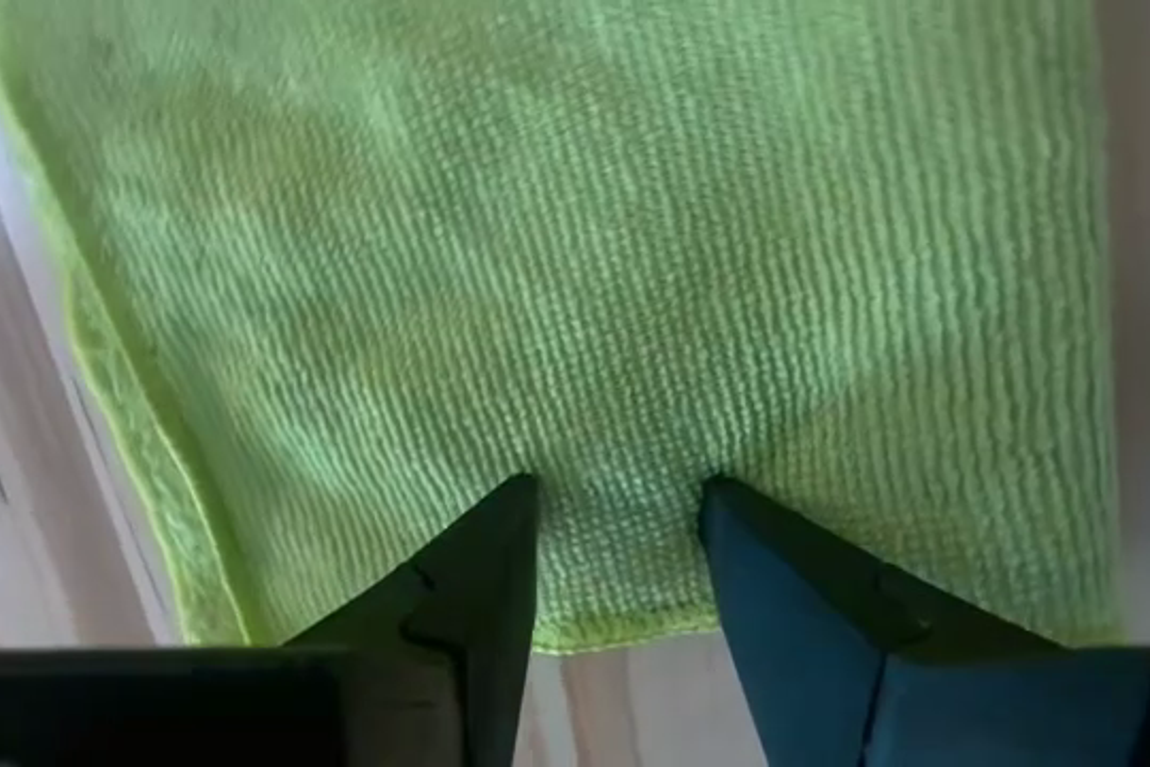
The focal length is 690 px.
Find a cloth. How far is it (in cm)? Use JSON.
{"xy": [620, 246], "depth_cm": 9.1}
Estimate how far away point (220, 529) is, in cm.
11.6
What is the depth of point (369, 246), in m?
0.10
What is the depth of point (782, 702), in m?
0.08
